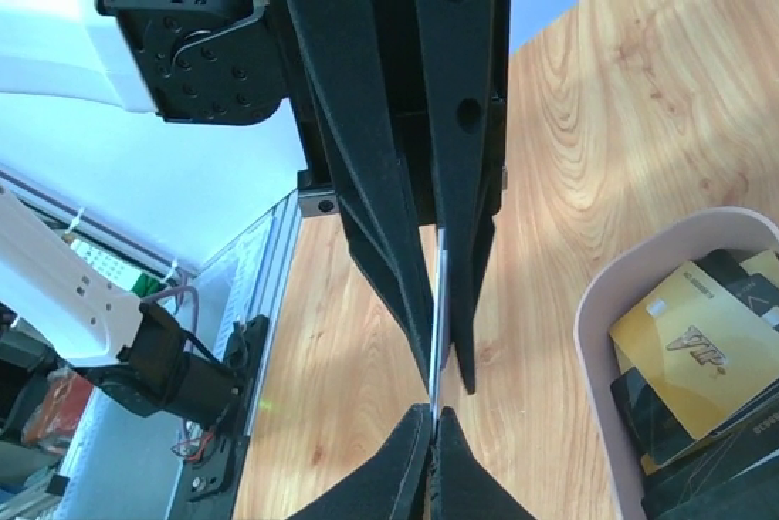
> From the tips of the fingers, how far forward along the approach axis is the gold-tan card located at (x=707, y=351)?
I'd say 3.5 in.
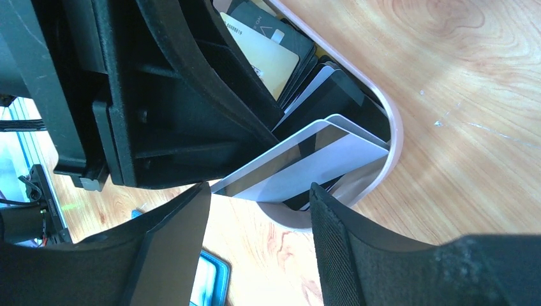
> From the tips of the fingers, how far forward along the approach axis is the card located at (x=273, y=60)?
I'd say 3.4 in.
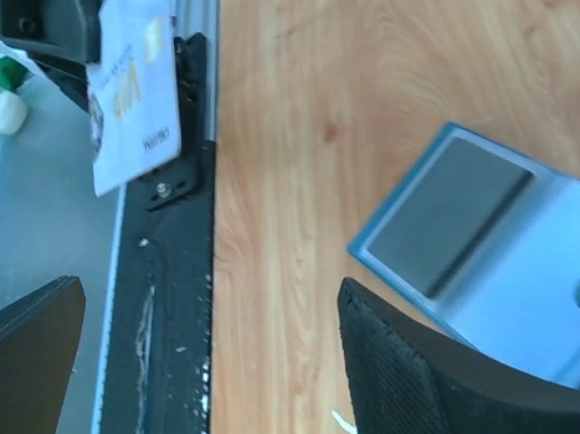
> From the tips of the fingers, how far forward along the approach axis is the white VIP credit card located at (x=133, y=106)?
I'd say 1.2 in.
